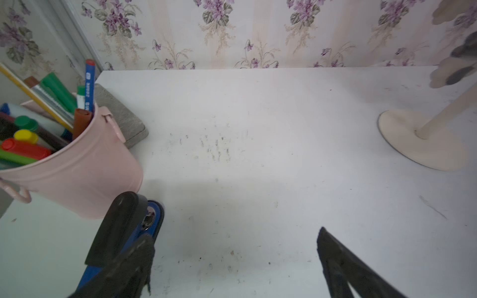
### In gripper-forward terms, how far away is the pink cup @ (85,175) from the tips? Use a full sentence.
In the pointing direction, the distance still to close between the jaws and the pink cup @ (85,175) is 6.7cm.

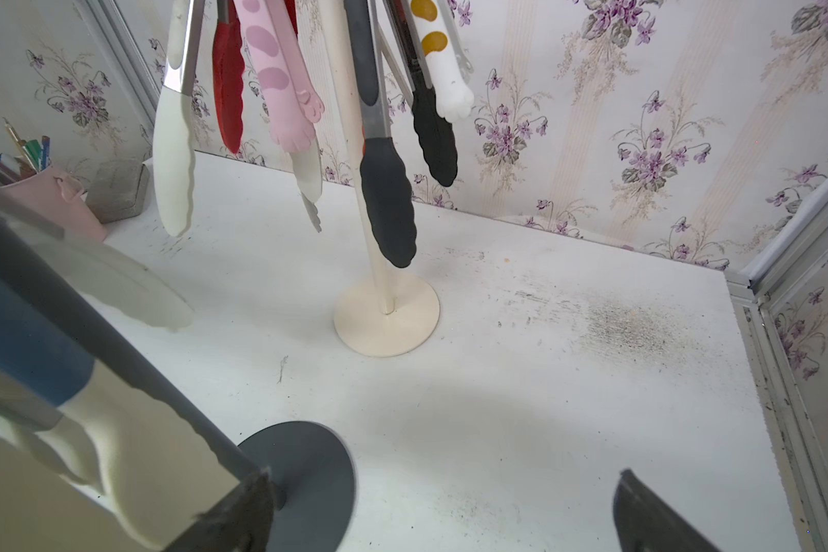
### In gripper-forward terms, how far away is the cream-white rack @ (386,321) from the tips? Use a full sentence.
In the pointing direction, the distance still to close between the jaws and the cream-white rack @ (386,321) is 32.4cm.

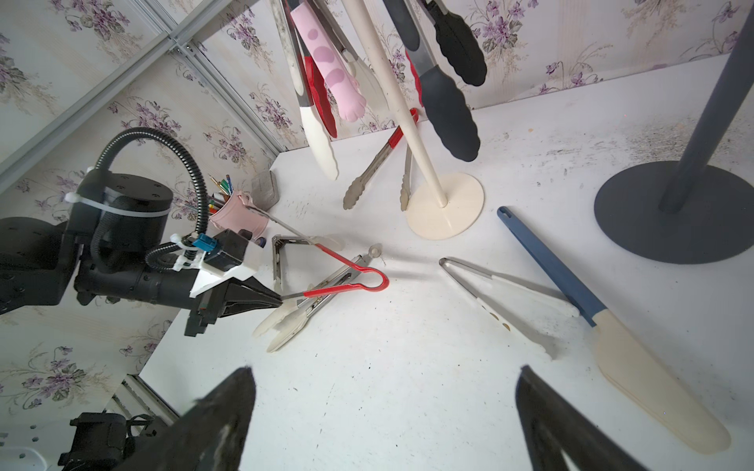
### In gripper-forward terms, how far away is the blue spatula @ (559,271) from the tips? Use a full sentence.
In the pointing direction, the distance still to close between the jaws and the blue spatula @ (559,271) is 19.6cm.

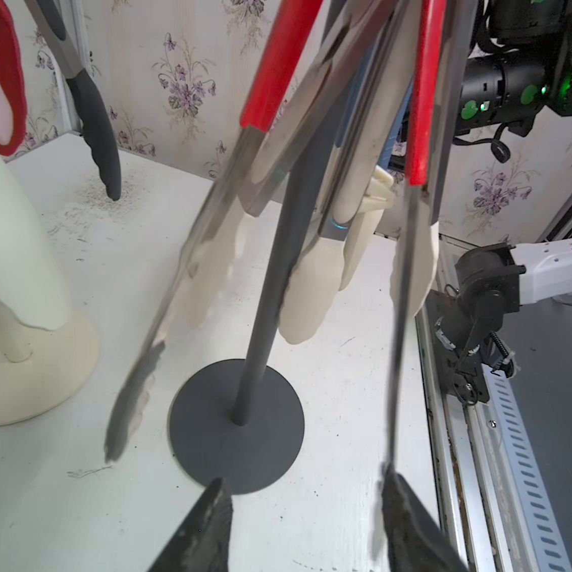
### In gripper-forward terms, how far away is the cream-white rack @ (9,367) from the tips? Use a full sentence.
In the pointing direction, the distance still to close between the jaws and the cream-white rack @ (9,367) is 20.5cm.

